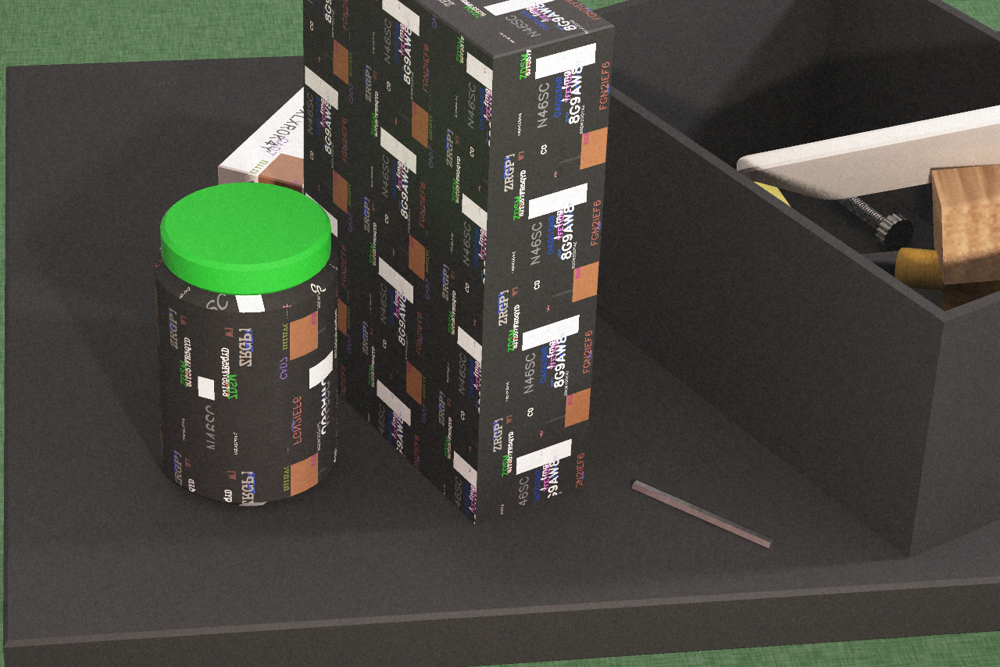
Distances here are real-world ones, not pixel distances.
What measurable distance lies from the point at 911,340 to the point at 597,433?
0.571 ft

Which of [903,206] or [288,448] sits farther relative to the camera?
[903,206]

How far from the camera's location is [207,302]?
1.129 metres

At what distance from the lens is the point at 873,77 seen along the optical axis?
140.8 cm

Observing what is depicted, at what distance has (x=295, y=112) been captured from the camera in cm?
135.1

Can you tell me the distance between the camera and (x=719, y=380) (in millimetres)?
1254

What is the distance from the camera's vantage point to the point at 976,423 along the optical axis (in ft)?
3.788

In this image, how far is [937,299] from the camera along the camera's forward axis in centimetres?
134.4

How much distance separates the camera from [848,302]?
45.56 inches

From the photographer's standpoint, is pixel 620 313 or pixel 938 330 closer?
pixel 938 330

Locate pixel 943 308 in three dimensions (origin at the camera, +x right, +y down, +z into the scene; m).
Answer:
(0.206, -0.011, 1.281)

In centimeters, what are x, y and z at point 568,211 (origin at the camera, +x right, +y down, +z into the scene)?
(2.8, -5.0, 112.2)

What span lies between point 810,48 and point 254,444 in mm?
422

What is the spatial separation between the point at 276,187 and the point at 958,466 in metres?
0.313

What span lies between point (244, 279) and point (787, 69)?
41.2 centimetres

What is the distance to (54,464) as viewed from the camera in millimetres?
1208

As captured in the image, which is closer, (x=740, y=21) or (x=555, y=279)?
(x=555, y=279)
